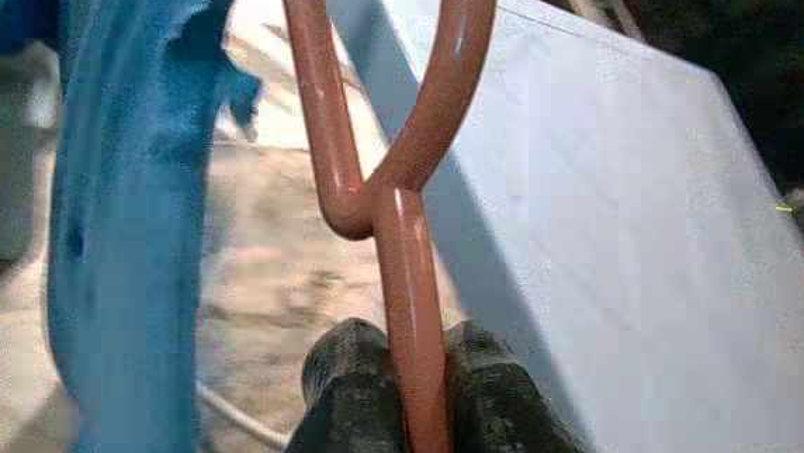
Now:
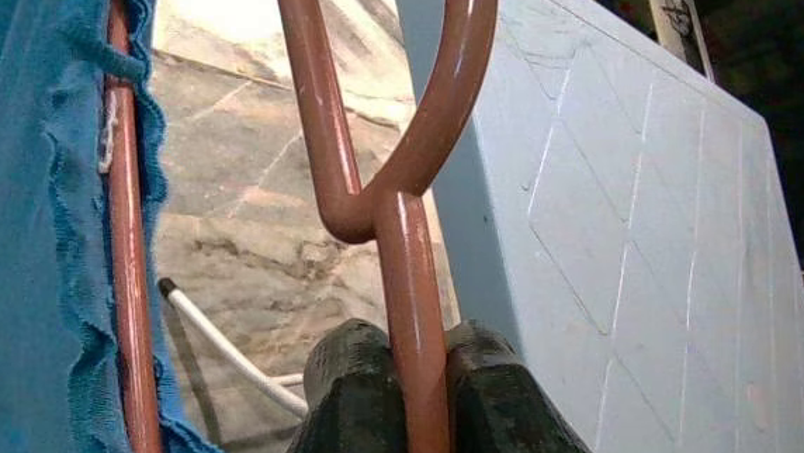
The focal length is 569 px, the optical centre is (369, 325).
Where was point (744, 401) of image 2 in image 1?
[769, 354]
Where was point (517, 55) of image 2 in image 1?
hidden
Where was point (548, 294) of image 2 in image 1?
[566, 301]
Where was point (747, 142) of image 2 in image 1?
[700, 98]
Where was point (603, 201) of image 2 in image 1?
[591, 192]
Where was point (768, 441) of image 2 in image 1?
[801, 387]
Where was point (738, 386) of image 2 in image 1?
[760, 340]
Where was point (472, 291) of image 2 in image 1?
[490, 316]
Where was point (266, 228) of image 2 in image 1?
[247, 285]
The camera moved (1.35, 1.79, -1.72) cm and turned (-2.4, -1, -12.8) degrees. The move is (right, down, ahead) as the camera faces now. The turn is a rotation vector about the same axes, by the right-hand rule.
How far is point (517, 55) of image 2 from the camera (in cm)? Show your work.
Match in image 1: hidden, so can't triangulate
Estimated depth ≈ 38.5 cm
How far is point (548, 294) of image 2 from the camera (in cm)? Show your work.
Match in image 1: (566, 301)
Lens distortion: small
Without the rotation = (566, 301) rotated by (2.4, 1, 12.8) degrees = (580, 323)
Shift in x = 580 - 548 = 32 px
Pixels from centre = 580 - 369 = 211 px
Depth = (focal length * move right - pixels from centre * move ahead) / shift = (569 * 1.35 - 211 * (-1.72)) / 32 = (768.15 - (-362.92)) / 32 = 1131.07 / 32 = 35.3 cm
